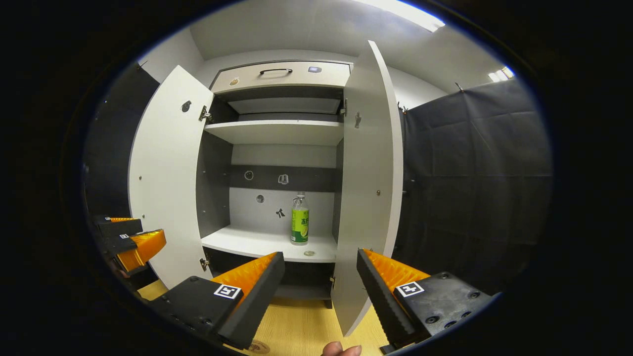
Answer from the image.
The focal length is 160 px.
* **distant one of the surface at column 252, row 142, the surface at column 387, row 292:** The surface at column 252, row 142.
* **z offset the surface at column 260, row 168 from the surface at column 301, row 222:** 16.1 centimeters.
* **depth of the surface at column 418, row 78:** 202.2 centimeters.
* **depth to the surface at column 435, row 126:** 80.9 centimeters.
